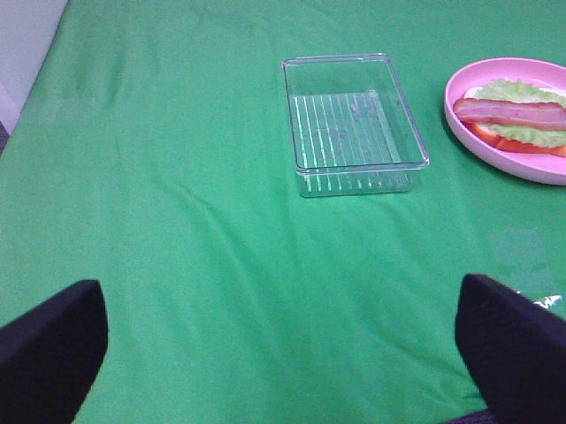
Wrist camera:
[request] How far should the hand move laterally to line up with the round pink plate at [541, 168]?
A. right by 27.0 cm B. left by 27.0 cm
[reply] A.
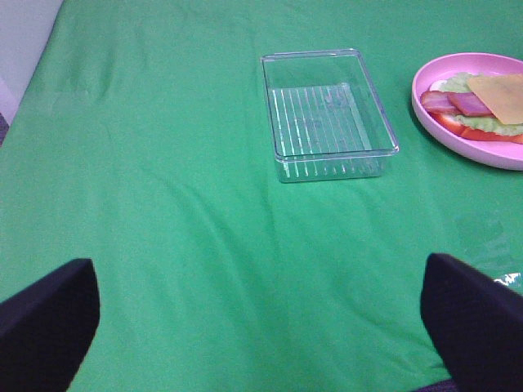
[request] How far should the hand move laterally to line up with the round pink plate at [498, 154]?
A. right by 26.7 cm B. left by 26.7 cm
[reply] A.
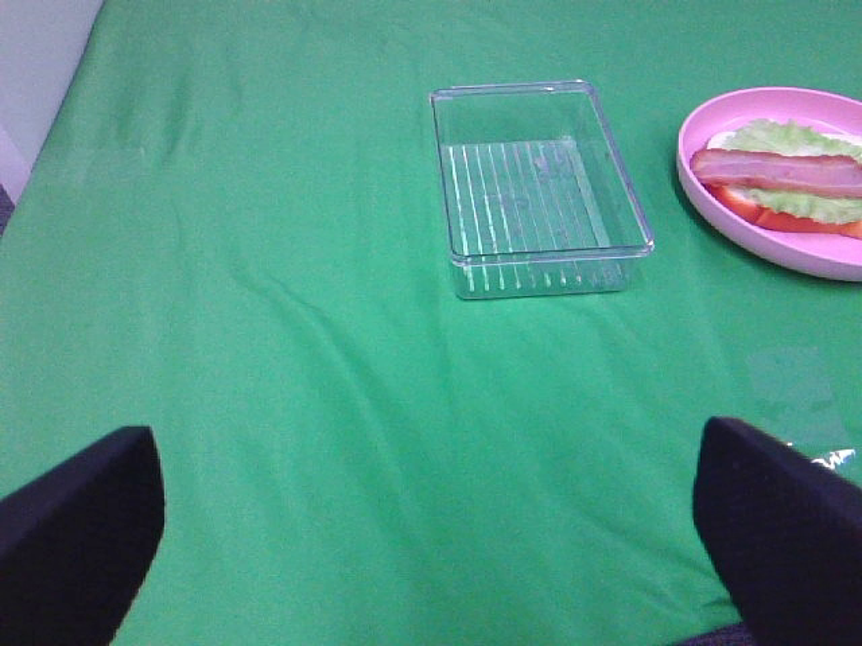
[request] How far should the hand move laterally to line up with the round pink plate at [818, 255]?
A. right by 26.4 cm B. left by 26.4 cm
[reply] A.
